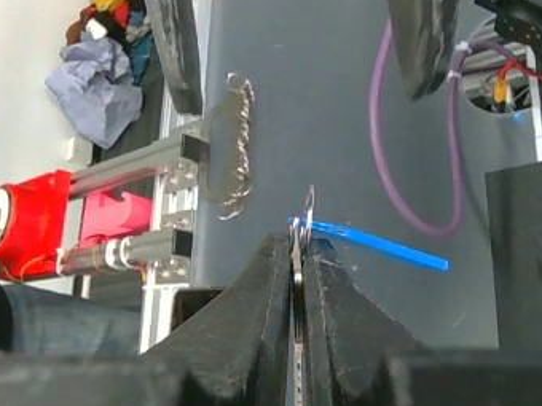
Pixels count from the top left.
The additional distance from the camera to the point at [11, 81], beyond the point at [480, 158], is 71.2 inches.
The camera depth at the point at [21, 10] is 94.0 inches.
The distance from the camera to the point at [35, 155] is 93.5 inches.
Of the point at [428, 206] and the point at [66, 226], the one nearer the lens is the point at [428, 206].
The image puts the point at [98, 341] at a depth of 45.6 inches.
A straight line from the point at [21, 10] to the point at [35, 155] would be 21.9 inches long.
